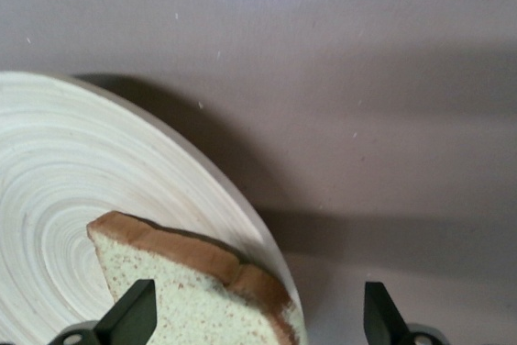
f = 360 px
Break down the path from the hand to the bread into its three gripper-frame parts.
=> 1.7 cm left, 2.3 cm down, 1.1 cm forward
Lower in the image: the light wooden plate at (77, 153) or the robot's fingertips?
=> the robot's fingertips
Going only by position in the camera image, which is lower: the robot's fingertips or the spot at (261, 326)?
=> the spot at (261, 326)
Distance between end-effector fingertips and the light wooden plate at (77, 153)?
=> roughly 13.4 cm
